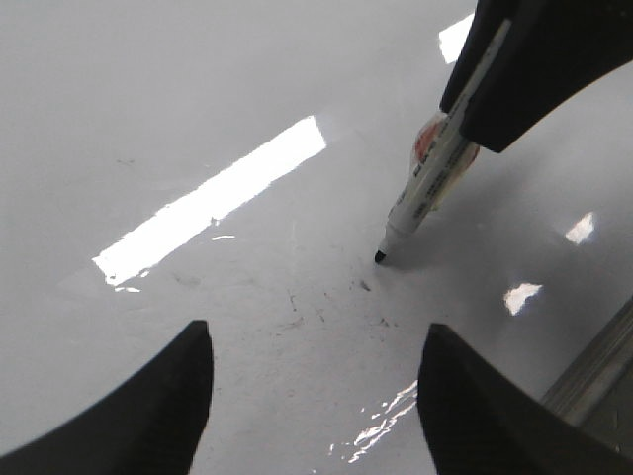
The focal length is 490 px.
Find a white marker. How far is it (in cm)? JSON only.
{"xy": [442, 153], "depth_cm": 20.4}
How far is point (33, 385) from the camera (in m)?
0.200
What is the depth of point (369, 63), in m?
0.307
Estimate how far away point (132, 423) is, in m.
0.071
